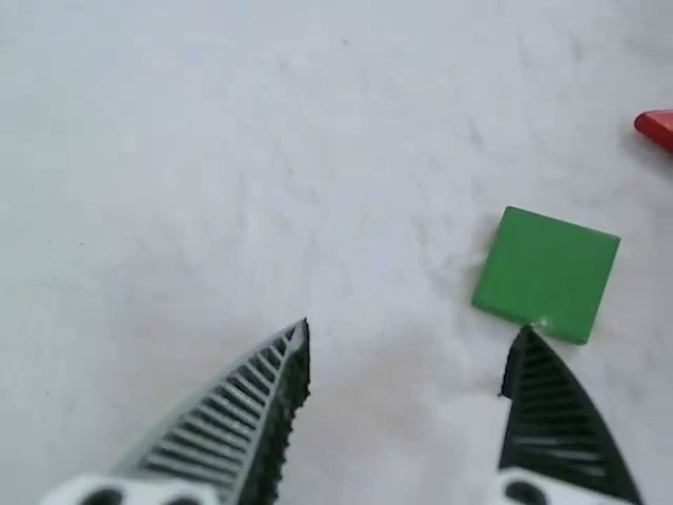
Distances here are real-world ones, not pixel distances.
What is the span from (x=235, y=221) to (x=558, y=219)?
0.123m

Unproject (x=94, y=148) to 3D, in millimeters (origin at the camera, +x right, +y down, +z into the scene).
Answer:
(-118, -51, 233)

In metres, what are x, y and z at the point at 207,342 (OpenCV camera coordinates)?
(-0.049, 0.034, 0.182)

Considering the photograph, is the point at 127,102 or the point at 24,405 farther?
the point at 127,102

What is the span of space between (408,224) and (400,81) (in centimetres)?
6.4

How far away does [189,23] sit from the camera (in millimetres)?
245

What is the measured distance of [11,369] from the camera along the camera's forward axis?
0.204 meters

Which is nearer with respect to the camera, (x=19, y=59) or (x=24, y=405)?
(x=24, y=405)

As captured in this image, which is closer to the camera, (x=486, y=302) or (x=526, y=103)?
(x=486, y=302)

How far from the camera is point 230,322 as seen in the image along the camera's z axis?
182 millimetres

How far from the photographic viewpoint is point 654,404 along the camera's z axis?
13.8 centimetres

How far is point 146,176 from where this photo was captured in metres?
0.218

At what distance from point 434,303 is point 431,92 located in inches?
3.42

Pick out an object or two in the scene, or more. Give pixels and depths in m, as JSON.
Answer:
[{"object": "green square", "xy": [547, 273], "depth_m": 0.148}]

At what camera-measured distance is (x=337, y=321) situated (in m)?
0.171

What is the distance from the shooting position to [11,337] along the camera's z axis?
0.210 metres

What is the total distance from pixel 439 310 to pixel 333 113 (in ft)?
0.312

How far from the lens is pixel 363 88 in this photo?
20.1 cm
